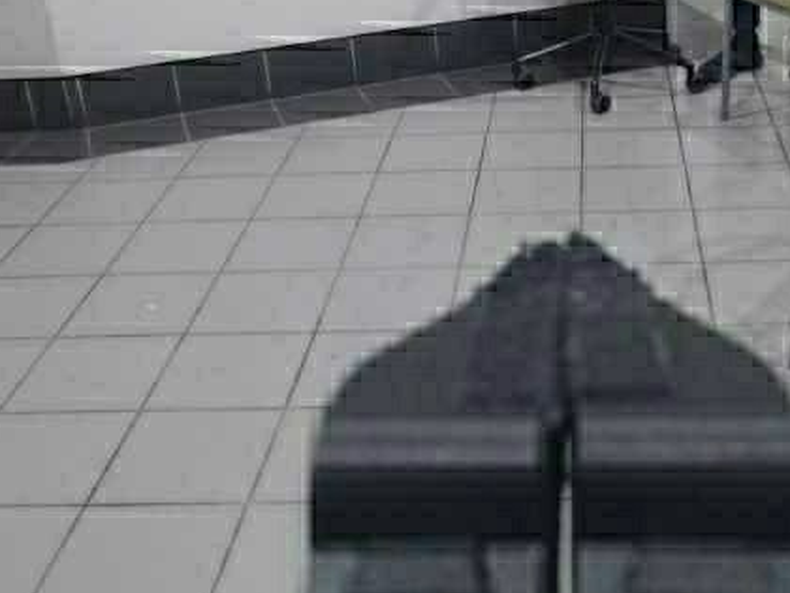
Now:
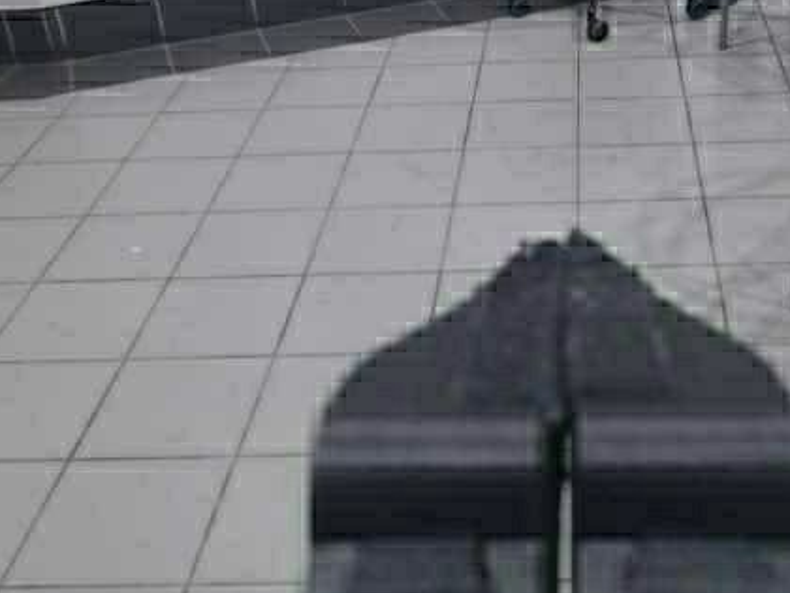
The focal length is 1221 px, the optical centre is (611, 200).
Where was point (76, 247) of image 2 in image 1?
[93, 304]
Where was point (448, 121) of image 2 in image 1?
[455, 187]
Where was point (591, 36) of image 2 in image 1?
[594, 109]
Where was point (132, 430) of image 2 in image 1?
[147, 477]
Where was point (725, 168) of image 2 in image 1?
[724, 233]
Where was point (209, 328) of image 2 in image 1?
[222, 381]
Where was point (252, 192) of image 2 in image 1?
[265, 254]
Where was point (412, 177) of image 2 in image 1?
[420, 240]
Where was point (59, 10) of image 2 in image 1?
[79, 79]
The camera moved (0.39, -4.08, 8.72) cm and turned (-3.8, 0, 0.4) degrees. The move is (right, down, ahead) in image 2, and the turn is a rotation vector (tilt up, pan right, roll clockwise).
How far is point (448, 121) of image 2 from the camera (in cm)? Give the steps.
In image 1: (455, 187)
Lens distortion: small
Corrected for the turn = (455, 187) rotated by (3.8, 0, -0.4) degrees = (454, 107)
Parallax in y = 107 - 121 = -14 px
Pixels from centre = 107 - 200 = -93 px
Depth = (focal length * move down - pixels from centre * move ahead) / parallax = (1221 * (-4.08) - (-93) * 8.72) / (-14) = (-4981.68 - (-810.96)) / (-14) = -4170.72 / (-14) = 297.9 cm
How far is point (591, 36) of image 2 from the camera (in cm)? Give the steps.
In image 1: (594, 109)
Lens distortion: small
Corrected for the turn = (594, 109) rotated by (3.8, 0, -0.4) degrees = (593, 27)
Parallax in y = 27 - 36 = -9 px, too small to triangulate
Depth by eye: about 342.3 cm
